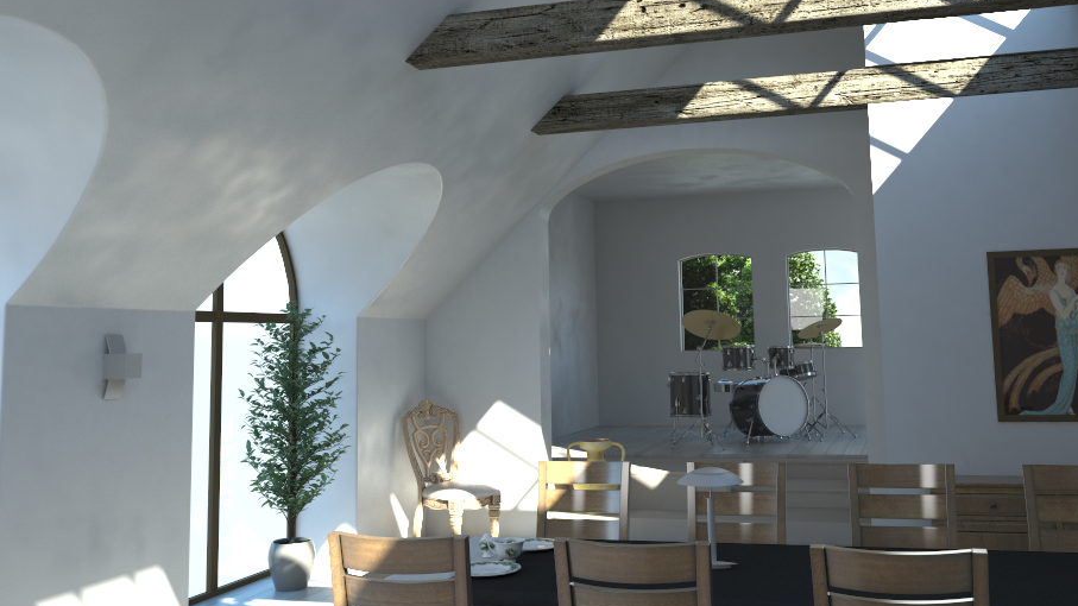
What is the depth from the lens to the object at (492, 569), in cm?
389.5
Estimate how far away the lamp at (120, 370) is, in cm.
537.1
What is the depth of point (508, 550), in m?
4.049
